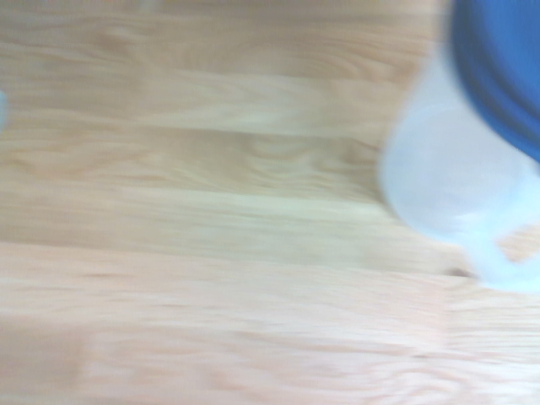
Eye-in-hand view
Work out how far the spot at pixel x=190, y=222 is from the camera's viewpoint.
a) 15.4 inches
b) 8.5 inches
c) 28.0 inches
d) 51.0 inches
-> a
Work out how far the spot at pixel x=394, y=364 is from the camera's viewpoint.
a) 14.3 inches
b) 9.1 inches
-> a
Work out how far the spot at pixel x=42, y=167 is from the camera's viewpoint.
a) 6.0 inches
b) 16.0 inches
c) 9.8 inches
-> b
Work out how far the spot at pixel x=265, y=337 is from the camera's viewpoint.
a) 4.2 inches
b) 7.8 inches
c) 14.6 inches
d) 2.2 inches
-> c
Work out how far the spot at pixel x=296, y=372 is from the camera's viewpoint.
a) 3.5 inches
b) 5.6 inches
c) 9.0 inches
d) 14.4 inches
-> d
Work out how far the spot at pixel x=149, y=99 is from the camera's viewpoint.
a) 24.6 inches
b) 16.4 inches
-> b
